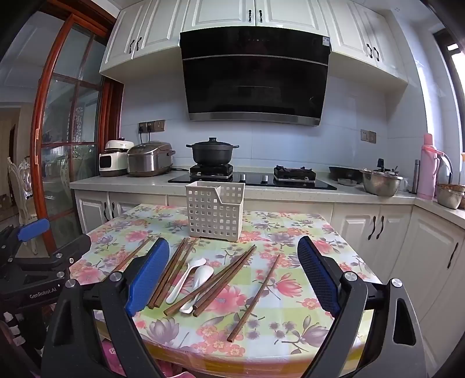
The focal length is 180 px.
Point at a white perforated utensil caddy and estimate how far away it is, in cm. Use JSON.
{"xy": [215, 205], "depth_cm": 46.1}
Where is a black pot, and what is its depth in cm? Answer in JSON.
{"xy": [212, 152], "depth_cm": 92.4}
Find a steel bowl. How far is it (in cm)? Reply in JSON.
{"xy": [377, 183], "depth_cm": 64.9}
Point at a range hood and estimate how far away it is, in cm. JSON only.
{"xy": [243, 72], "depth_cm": 91.9}
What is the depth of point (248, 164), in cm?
128.8
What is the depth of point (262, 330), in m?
0.202
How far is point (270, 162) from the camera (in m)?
1.268
